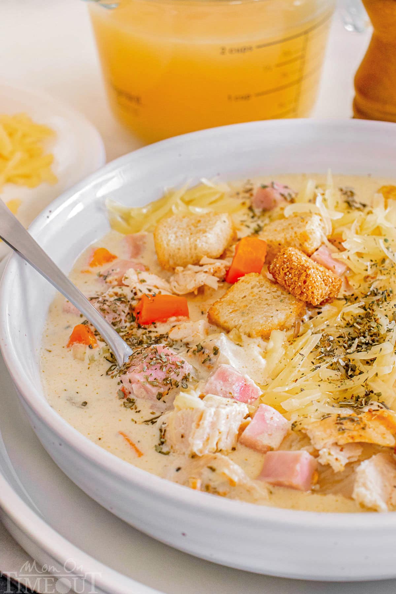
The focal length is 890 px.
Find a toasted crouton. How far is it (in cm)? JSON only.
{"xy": [256, 307], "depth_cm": 24.9}
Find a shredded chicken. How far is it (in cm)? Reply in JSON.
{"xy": [218, 478], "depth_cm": 20.4}
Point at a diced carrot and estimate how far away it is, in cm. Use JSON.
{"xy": [160, 308], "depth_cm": 25.1}
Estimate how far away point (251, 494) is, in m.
0.204
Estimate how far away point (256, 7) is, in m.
0.275
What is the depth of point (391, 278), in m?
0.258
